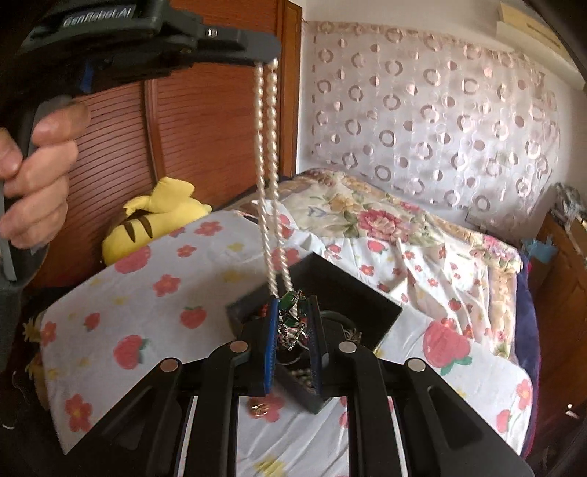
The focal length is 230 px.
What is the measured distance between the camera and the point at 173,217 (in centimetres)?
63.2

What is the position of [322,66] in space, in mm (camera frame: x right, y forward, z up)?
(272, 1567, 1659)

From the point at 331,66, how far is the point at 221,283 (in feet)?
6.928

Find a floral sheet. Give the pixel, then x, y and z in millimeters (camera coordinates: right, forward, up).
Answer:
(147, 294), at (-215, 280, -69)

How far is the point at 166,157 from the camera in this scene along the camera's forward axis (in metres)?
0.725

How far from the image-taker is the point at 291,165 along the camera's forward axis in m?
2.258

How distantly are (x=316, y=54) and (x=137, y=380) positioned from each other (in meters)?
2.389

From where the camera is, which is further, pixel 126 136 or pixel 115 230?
pixel 126 136

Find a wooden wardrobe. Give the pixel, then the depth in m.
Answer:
(206, 128), 0.815 m

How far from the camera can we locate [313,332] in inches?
3.52

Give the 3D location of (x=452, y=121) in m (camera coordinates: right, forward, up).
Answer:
(1.225, 1.200, 0.961)

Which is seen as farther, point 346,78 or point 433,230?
point 346,78

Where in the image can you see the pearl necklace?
(271,176)

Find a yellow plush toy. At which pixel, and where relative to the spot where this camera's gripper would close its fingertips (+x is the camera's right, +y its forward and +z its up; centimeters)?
(161, 217), offset (-41.0, 49.0, 13.1)

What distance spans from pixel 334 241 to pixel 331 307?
59.3cm

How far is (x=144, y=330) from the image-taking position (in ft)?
0.757

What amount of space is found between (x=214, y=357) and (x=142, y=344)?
0.228 m

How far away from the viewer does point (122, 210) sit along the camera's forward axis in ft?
1.703

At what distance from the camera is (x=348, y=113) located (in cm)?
171.0

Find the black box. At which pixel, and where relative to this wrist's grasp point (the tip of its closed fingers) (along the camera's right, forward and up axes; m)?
(344, 290), offset (0.058, 0.121, -0.013)

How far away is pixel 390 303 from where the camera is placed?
212 millimetres

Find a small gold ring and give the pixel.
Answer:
(259, 408)
